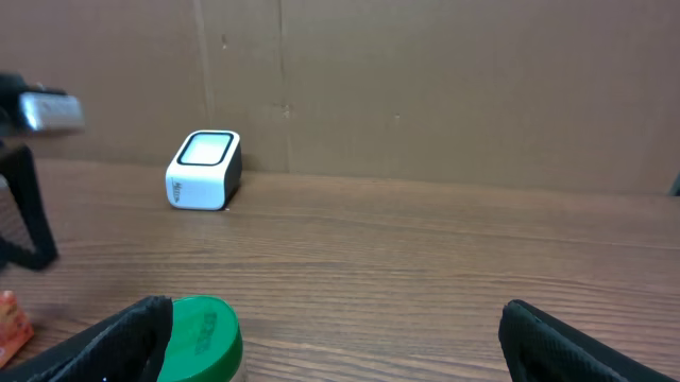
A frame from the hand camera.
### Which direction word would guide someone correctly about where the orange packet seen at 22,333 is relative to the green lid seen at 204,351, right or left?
Left

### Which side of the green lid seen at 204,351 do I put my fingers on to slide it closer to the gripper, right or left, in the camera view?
Left

